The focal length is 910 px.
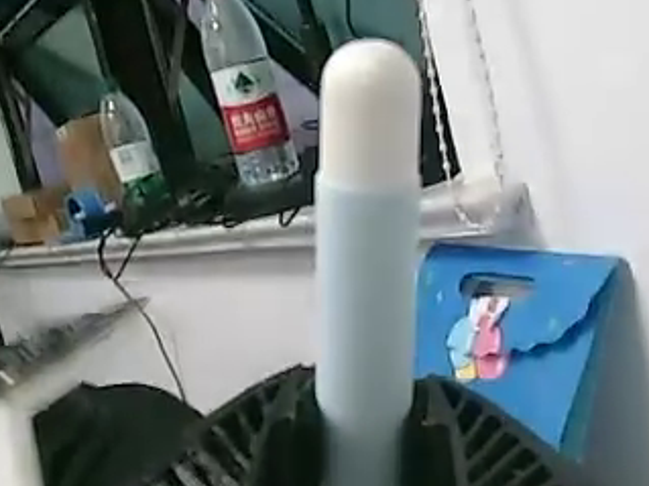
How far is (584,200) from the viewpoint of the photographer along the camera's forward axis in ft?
1.897

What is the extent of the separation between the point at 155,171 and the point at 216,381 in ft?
1.181

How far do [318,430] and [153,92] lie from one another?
140.8 cm

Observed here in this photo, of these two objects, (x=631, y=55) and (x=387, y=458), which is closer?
(x=387, y=458)

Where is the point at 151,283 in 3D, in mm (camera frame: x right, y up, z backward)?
(-241, -57, -1330)

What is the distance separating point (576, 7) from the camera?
547mm

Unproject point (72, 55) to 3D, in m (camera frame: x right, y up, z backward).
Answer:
(-0.478, 0.359, -1.812)

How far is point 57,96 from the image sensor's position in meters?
1.941

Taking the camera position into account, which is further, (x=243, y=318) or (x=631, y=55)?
(x=243, y=318)

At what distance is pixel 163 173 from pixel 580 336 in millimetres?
919

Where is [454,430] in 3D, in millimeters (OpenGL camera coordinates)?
(16, -23, -114)

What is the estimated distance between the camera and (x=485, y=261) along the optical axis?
0.668m

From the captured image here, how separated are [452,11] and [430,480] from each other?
0.576 meters

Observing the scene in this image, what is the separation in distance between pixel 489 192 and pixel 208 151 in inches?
34.21

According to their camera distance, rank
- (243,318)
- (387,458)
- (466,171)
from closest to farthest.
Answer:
(387,458)
(466,171)
(243,318)

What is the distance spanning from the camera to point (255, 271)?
1030 millimetres

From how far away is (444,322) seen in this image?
2.230 ft

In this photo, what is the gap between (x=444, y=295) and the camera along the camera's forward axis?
27.21 inches

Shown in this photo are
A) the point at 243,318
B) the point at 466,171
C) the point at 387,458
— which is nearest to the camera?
the point at 387,458

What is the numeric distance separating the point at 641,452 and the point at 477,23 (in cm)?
31.3

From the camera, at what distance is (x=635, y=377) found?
1.886 ft

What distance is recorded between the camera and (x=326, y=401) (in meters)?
0.122
